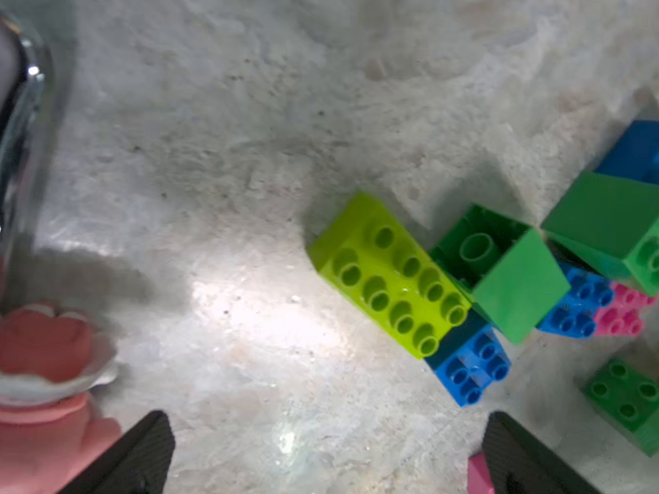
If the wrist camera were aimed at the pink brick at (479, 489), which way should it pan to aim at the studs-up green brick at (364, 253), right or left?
left
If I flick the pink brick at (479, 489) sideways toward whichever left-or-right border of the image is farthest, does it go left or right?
left
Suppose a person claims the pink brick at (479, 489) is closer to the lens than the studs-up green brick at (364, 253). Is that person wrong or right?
wrong
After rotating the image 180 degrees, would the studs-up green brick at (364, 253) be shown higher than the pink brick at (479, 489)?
no
